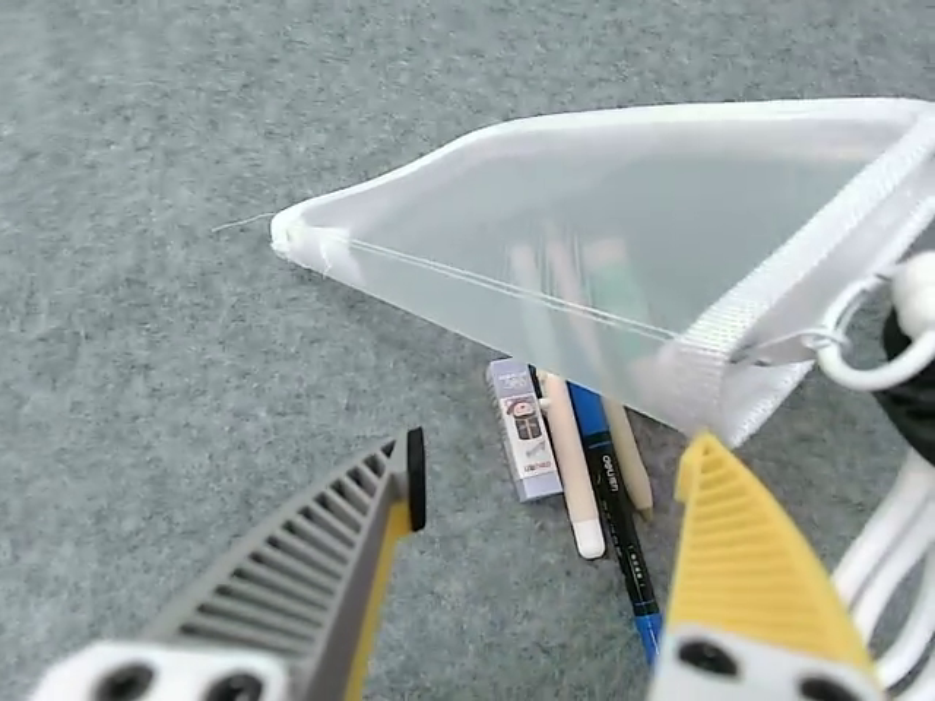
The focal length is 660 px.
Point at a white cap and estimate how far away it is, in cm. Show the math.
Pixel: (589, 533)
Endpoints: (585, 521), (594, 558)
Span in pixels = √((594 − 585)² + (558 − 521)²) = 38 px
Actual span ≈ 1.5 cm
Depth = focal length × actual span ÷ span in pixels = 660 × 1.5 ÷ 38 = 26.1 cm
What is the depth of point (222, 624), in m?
0.079
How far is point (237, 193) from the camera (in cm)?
30.0
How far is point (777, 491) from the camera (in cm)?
29.4
